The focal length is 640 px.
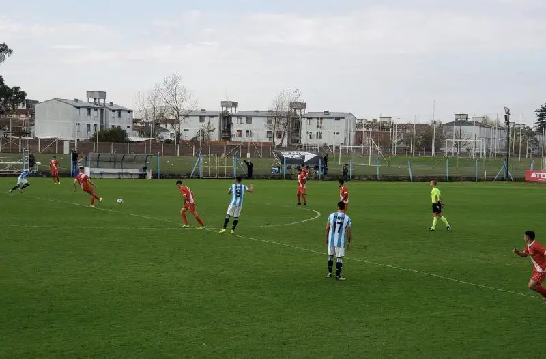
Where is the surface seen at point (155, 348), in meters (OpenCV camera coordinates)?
(-2.00, 2.87, 10.84)

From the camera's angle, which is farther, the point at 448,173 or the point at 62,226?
the point at 448,173

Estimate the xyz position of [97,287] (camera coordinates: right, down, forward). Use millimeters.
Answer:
(-4191, 2580, 15242)

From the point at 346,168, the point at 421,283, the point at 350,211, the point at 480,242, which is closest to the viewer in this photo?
the point at 421,283

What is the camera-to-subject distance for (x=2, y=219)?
2803 cm

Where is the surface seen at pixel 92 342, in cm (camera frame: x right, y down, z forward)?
(-312, 283, 1105)

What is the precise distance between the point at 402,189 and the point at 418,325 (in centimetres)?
4335

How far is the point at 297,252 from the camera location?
2114 centimetres

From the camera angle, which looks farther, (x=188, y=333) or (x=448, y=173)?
(x=448, y=173)

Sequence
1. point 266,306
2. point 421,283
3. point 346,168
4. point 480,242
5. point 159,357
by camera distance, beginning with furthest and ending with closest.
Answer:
point 346,168
point 480,242
point 421,283
point 266,306
point 159,357

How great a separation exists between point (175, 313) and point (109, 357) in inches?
109

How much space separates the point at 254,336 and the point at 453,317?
4322mm

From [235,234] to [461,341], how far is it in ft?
47.0

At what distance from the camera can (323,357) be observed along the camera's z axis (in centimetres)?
1059

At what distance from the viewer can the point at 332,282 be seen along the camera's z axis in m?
16.4

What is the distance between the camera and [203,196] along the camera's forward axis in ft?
143

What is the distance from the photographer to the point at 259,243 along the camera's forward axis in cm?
2286

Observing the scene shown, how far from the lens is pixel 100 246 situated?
21.5m

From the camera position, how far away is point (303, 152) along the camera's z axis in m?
72.1

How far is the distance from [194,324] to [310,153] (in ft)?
196

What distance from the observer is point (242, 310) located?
13.4 m

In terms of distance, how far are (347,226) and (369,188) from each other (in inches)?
1559

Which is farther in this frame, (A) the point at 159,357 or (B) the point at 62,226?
(B) the point at 62,226
